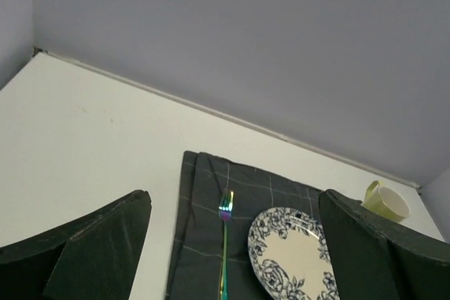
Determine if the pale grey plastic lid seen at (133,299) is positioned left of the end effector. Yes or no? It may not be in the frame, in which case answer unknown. unknown
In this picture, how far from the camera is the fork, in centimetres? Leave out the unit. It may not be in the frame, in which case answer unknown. 49.4
